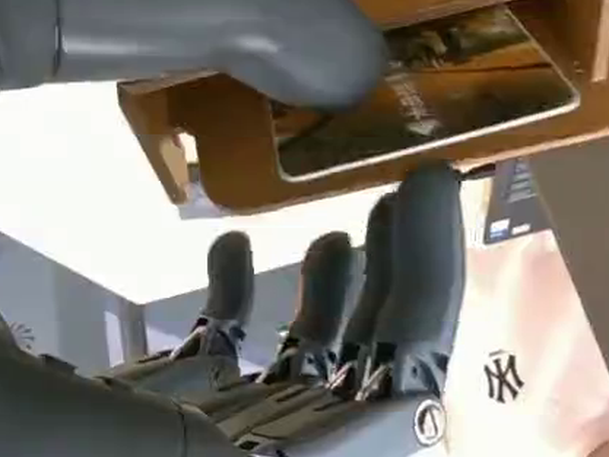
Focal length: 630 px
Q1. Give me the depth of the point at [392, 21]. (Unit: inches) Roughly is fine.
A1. approx. 5 in

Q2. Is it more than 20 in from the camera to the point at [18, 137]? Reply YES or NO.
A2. NO

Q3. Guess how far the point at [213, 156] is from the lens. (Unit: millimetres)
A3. approx. 164 mm

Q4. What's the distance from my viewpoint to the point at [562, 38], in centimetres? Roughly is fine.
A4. approx. 16 cm

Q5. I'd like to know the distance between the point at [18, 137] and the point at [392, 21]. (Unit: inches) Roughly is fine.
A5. approx. 10 in

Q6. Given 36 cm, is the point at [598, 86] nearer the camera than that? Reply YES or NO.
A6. YES

